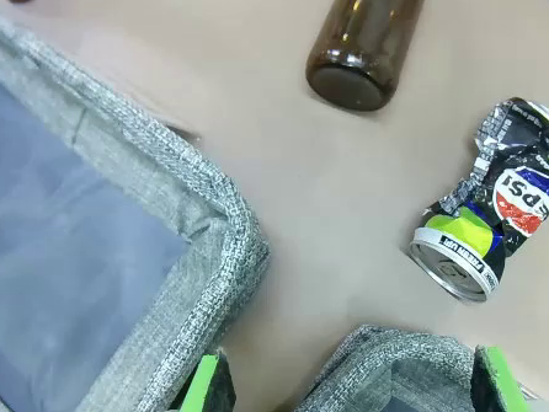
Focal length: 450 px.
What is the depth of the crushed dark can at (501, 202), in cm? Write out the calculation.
True size ≈ 5.2 cm
Opposite edges: (465, 179), (539, 227)
Apparent size = √((539 − 465)² + (227 − 179)²) = 88 px
Distance from the camera = focal length × true size ÷ apparent size = 450 × 5.2 ÷ 88 = 26.6 cm
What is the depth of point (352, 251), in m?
0.267
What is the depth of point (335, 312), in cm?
26.1
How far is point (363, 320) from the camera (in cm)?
26.3
